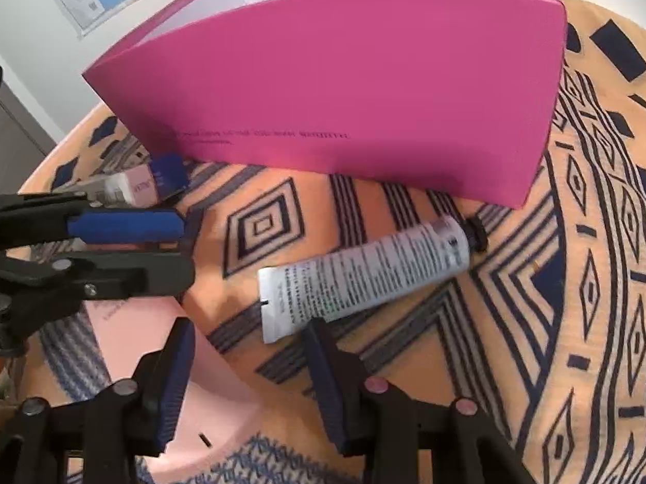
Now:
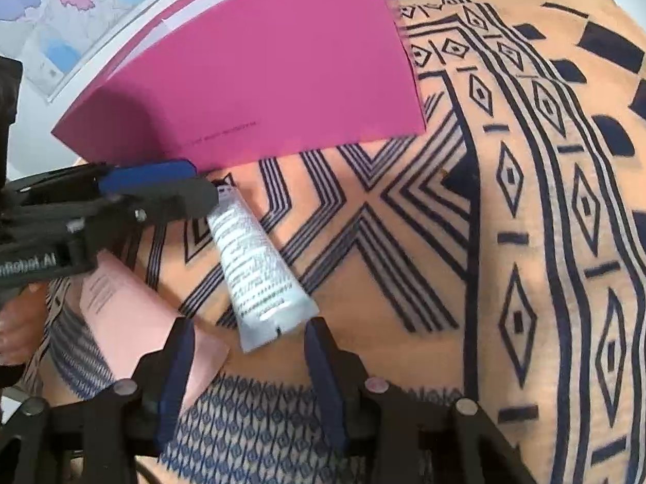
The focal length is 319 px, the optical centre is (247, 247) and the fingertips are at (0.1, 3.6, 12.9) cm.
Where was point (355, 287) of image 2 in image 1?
[428, 375]
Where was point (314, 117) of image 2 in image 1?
[412, 152]
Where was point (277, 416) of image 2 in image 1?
out of view
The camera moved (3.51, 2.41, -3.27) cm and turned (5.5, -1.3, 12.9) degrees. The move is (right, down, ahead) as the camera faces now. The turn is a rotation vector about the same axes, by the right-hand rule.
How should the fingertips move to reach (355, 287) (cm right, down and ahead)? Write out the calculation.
In image 1: (428, 375)
Lens distortion: too large to triangulate
Estimated depth ~ 12.4 cm
Right of the camera ~ 4.4 cm
Down from the camera ~ 1.6 cm
Offset = (right, down, depth) - fingertips = (4.4, 1.6, 12.4) - (0.1, 3.6, 12.9) = (4.3, -2.0, -0.5) cm
Between the fingers? no
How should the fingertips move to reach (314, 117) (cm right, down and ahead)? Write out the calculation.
In image 1: (412, 152)
Lens distortion: too large to triangulate
Estimated depth ~ 16.3 cm
Right of the camera ~ 3.7 cm
Down from the camera ~ -7.2 cm
Offset = (right, down, depth) - fingertips = (3.7, -7.2, 16.3) - (0.1, 3.6, 12.9) = (3.6, -10.8, 3.4) cm
Between the fingers? no
